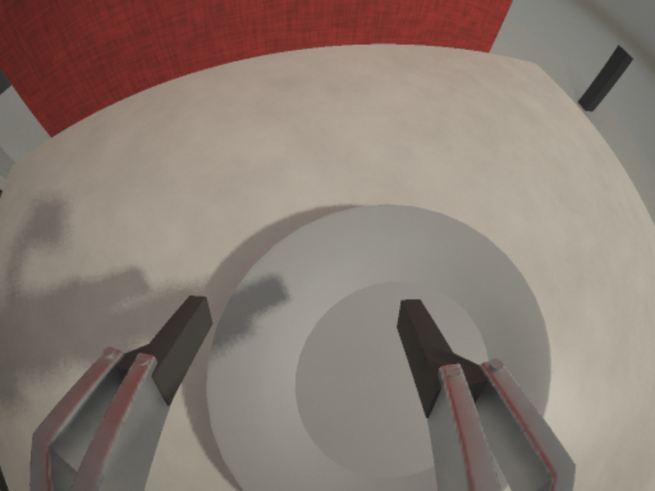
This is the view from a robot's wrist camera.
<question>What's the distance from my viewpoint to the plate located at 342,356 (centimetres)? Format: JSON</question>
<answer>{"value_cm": 15.7}</answer>
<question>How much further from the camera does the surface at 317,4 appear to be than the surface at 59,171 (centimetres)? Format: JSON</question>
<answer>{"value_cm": 13.4}</answer>
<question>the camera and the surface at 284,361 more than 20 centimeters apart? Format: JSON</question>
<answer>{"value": false}</answer>
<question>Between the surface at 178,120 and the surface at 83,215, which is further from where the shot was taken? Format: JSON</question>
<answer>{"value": "surface at 178,120"}</answer>
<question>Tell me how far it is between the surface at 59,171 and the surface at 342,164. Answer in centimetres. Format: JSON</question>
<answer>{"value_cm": 32.0}</answer>
